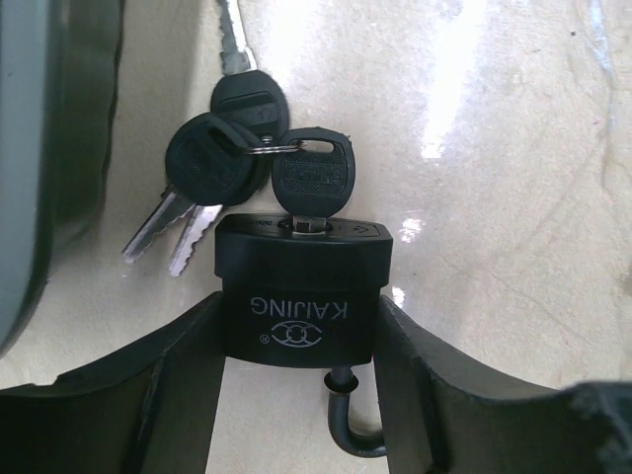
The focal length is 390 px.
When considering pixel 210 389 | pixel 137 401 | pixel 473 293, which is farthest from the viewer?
pixel 473 293

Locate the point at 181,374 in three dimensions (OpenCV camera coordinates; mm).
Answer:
(-34, 32, 92)

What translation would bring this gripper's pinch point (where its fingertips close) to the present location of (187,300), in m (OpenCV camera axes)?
(-0.046, 0.000, 0.004)

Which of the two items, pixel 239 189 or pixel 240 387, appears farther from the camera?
pixel 240 387

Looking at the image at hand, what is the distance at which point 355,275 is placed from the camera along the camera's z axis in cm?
12.0

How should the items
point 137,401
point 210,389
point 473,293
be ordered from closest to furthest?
point 137,401 < point 210,389 < point 473,293

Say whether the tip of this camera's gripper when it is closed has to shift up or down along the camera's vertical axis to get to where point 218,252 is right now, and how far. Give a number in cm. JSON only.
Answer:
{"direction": "up", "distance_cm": 2.0}

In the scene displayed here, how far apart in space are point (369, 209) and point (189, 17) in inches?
3.54

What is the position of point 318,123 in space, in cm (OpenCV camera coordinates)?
(-0.1, -4.1, 13.6)

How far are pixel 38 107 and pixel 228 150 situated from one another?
2.15 inches

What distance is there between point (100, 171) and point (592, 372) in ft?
0.686

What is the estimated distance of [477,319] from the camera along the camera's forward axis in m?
0.155

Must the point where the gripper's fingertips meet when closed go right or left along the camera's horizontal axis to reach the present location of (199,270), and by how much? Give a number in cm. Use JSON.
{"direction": "left", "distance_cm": 3.9}

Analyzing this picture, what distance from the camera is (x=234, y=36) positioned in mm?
128

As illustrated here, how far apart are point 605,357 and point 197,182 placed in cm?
17.7

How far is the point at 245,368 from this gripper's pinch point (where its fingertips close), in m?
0.040

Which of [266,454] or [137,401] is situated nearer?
[137,401]

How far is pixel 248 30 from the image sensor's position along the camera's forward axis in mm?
128

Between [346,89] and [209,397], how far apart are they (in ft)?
0.361

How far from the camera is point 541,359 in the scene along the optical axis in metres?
0.160

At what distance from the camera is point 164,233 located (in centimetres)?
14.6

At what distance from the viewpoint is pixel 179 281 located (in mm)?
150

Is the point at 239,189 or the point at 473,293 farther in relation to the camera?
the point at 473,293

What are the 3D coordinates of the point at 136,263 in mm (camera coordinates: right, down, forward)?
(-72, 9, 148)

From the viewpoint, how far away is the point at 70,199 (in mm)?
111

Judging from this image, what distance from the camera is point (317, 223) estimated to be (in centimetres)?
12.6

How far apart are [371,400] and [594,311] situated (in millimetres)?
99
